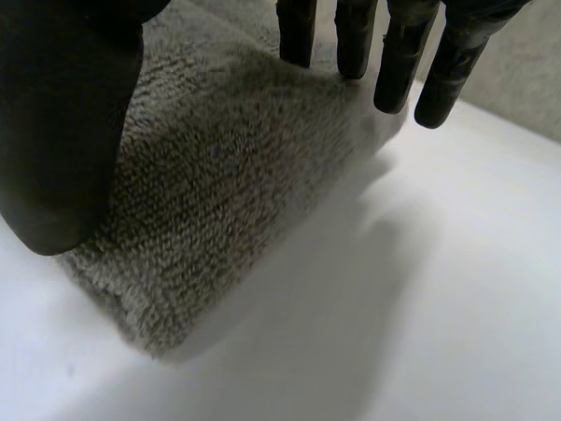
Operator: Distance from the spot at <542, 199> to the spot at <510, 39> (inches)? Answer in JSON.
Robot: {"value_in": 9.8}
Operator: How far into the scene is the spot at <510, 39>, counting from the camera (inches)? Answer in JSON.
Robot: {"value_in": 19.7}
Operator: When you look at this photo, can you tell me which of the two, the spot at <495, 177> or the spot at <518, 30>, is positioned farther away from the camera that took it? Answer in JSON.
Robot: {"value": "spot at <518, 30>"}
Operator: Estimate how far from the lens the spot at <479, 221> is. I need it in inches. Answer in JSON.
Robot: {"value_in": 14.3}
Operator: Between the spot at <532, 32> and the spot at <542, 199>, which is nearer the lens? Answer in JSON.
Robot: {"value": "spot at <542, 199>"}
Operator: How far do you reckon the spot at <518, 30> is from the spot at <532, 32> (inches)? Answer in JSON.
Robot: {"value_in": 0.7}
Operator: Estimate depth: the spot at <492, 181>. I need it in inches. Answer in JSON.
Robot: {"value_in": 16.2}
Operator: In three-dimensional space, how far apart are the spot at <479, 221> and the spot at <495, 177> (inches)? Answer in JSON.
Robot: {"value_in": 3.4}
